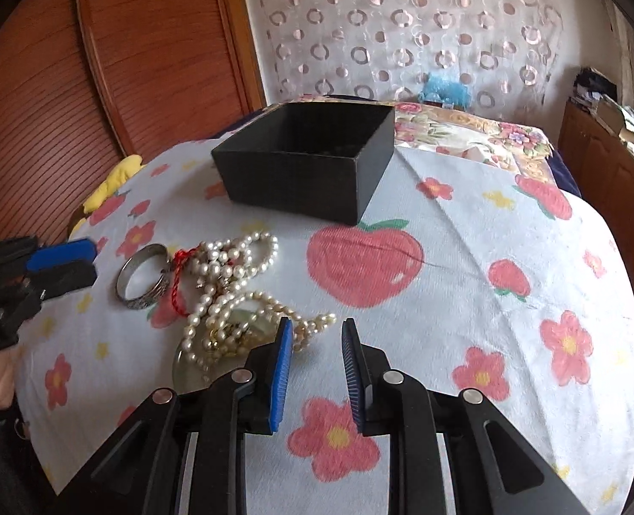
the depth at the black open box at (x=305, y=174)?
17.5 centimeters
The yellow plush toy at (x=109, y=183) is how far from pixel (x=120, y=202)?
30.8 centimeters
The yellow plush toy at (x=109, y=183) is less than 30 centimeters from camera, true?
no
Is pixel (x=169, y=351) at less than 20 centimeters from the camera?
yes
In terms of depth, which comes first from the camera: pixel (x=120, y=202) or pixel (x=392, y=328)?
pixel (x=392, y=328)
Please report the distance between the lens and pixel (x=325, y=47).
152.9 centimeters
